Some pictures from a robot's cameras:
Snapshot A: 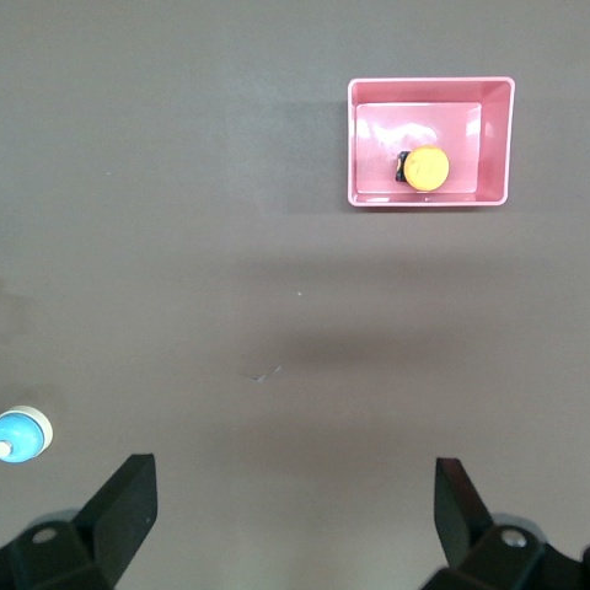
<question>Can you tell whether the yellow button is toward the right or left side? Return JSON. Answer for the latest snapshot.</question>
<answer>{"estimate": "right"}</answer>
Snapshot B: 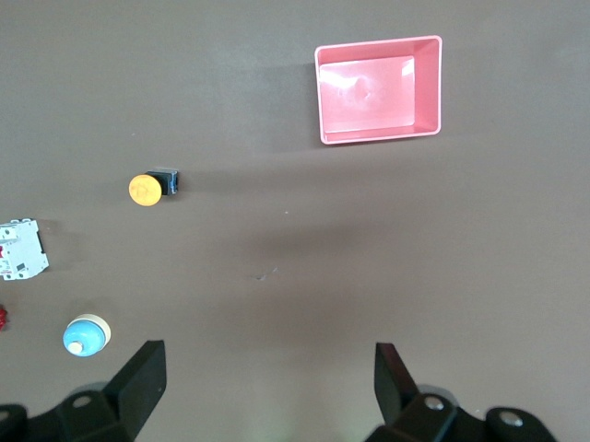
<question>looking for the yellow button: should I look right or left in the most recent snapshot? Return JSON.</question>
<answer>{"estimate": "left"}</answer>
